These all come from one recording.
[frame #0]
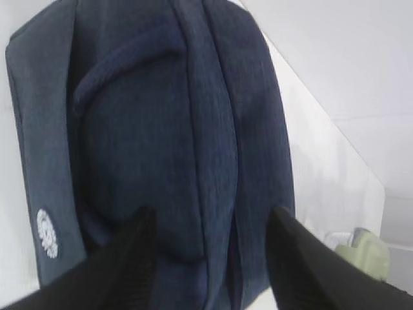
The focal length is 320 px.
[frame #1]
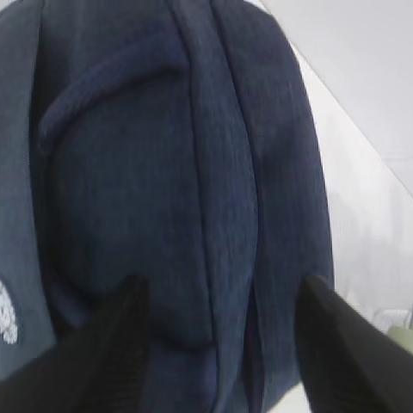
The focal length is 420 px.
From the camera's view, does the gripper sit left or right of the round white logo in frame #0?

right

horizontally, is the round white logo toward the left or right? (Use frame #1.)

left

